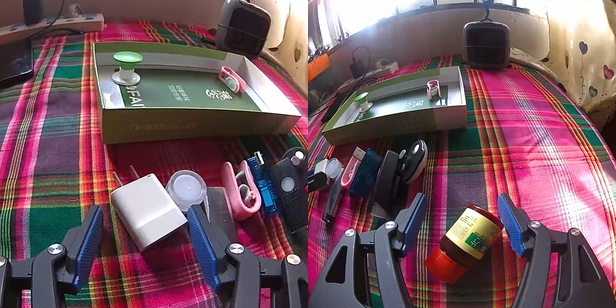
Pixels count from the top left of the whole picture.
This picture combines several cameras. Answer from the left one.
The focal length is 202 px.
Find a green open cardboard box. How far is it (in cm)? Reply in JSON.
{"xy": [186, 125], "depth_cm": 16.6}
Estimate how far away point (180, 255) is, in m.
0.120
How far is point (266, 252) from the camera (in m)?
0.124
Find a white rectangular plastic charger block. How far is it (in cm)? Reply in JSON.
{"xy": [149, 210], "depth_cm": 11.6}
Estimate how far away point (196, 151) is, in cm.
17.7
